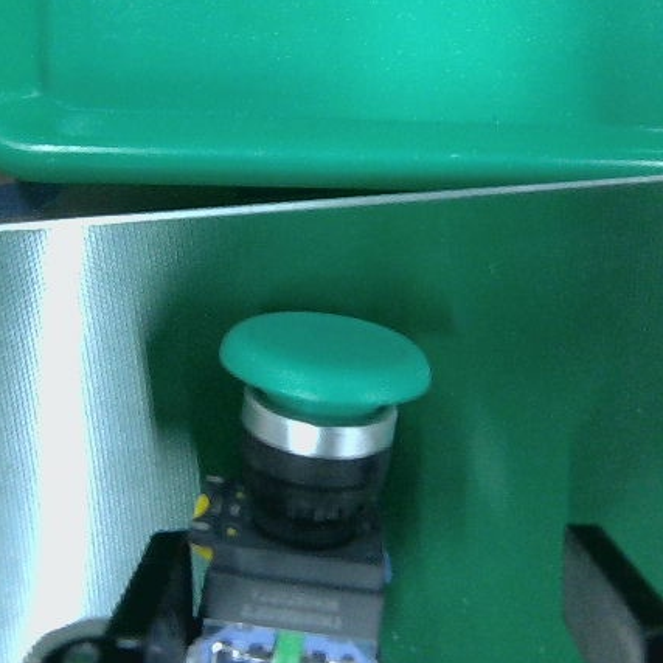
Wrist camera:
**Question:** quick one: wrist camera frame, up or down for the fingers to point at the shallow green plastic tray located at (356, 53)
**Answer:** Up

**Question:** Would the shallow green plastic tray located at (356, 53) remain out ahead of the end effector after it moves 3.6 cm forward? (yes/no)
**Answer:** Yes

